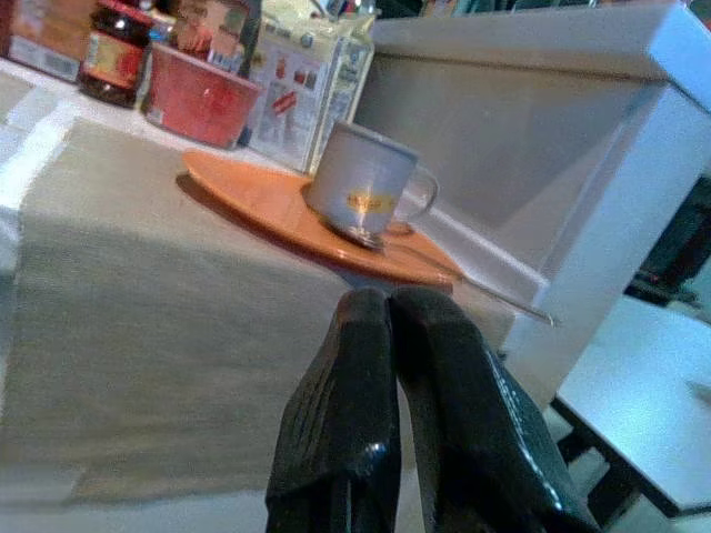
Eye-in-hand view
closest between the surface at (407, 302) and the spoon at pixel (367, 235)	the surface at (407, 302)
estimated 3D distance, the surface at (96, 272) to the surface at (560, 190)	0.33 metres
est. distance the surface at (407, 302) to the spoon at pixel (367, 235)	0.26 metres
